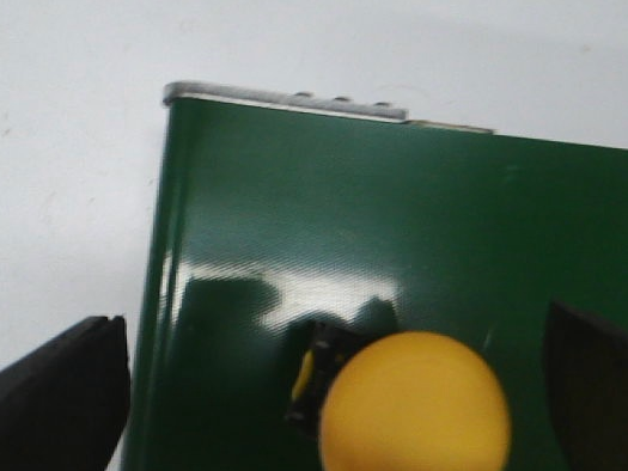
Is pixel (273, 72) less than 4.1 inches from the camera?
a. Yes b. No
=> b. No
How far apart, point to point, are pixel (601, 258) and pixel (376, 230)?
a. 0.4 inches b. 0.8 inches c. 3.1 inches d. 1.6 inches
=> c. 3.1 inches
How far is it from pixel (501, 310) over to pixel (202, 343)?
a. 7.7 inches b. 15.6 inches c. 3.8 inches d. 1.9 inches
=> c. 3.8 inches
